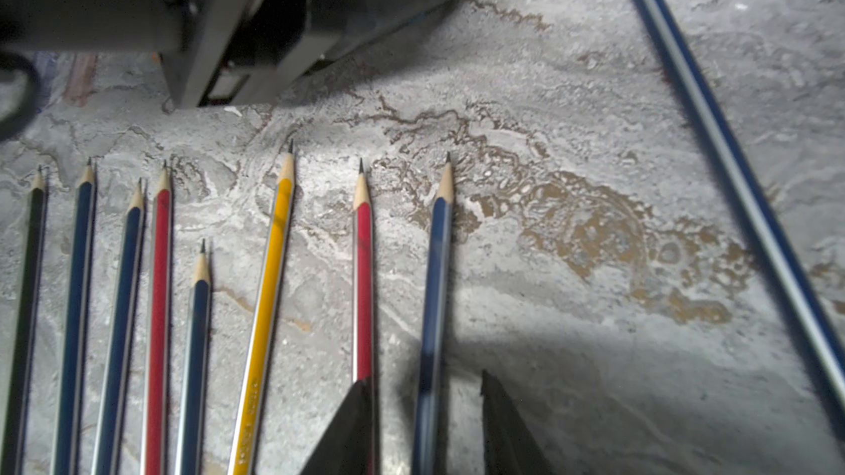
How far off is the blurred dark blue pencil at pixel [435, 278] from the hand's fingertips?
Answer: 3.4 cm
